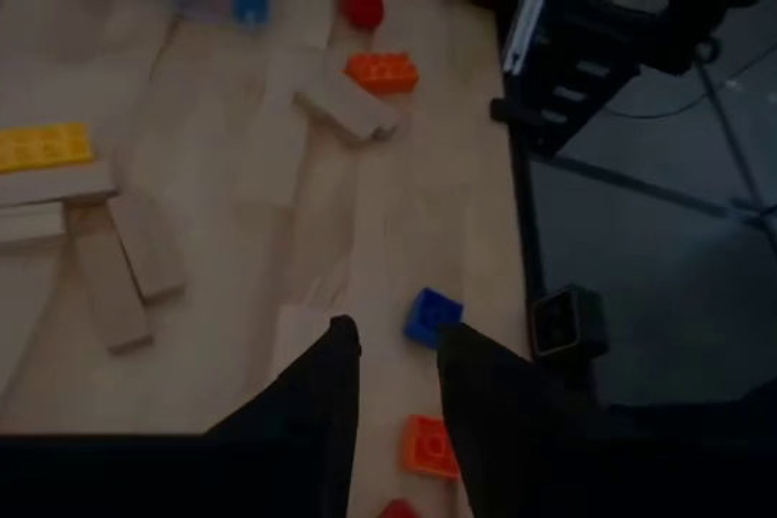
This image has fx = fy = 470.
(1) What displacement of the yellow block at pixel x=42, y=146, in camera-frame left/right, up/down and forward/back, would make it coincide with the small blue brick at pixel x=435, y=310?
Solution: right: 26 cm, then down: 11 cm, then forward: 2 cm
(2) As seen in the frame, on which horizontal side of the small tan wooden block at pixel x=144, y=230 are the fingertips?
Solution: right
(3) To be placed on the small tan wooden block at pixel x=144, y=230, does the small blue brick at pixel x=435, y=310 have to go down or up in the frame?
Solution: up
